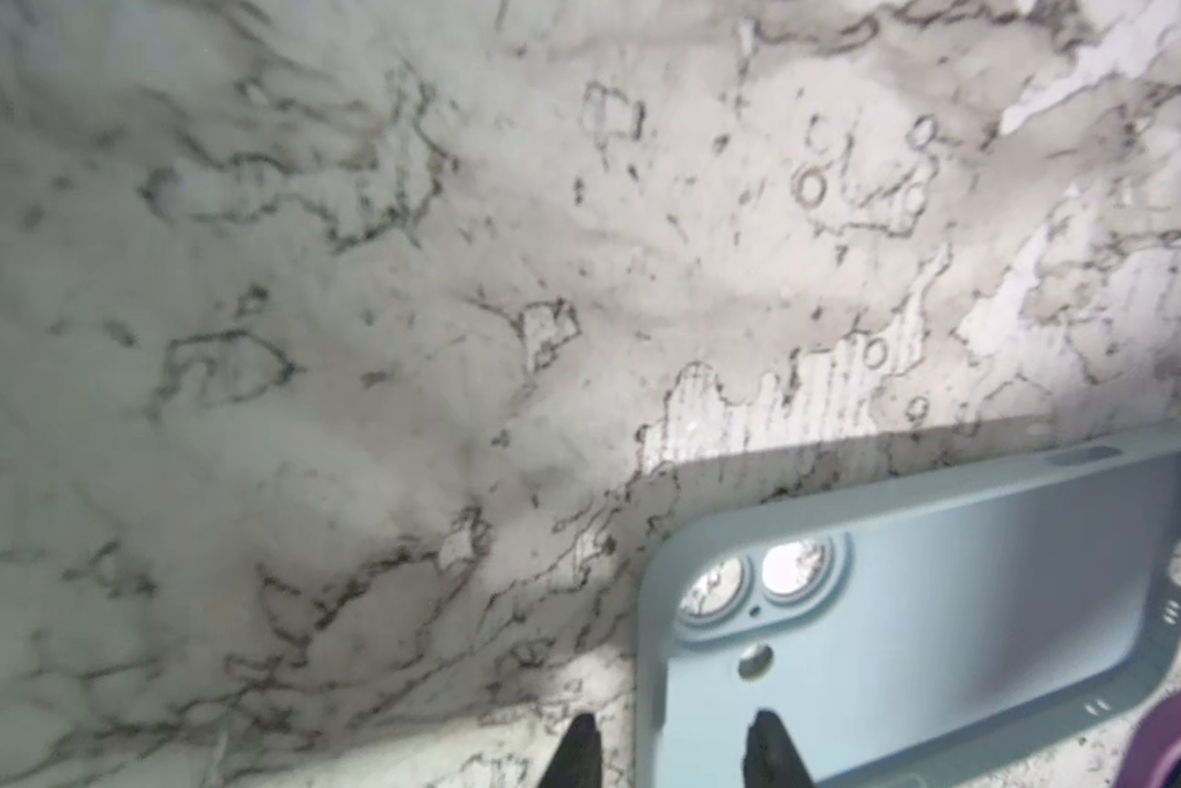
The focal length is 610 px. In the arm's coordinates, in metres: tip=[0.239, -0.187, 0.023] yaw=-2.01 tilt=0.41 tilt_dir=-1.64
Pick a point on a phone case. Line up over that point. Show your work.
Phone case: at (906, 624)
Spot straight below the gripper: (632, 689)
Gap right in the picture: about 0.062 m
Gap up in the picture: about -0.006 m, ignoring height (the point only appears above the landing spot because of the viewpoint)
Picture right, in the arm's axes = (cos(yaw), sin(yaw)) = (cos(-2.01), sin(-2.01)) = (-0.425, -0.905)
Picture up, in the arm's axes = (-sin(yaw), cos(yaw)) = (0.905, -0.425)
Move = gap right * picture right + gap up * picture up = 0.062 * (-0.425, -0.905) + (-0.006) * (0.905, -0.425) = (-0.032, -0.054) m
Goal = tip + move = (0.239, -0.187) + (-0.032, -0.054) = (0.207, -0.241) m
Length of the move = sqrt((-0.032)^2 + (-0.054)^2) = 0.063 m
Lined up to begin with (within 0.02 m)? 0.063 >= 0.02, so no
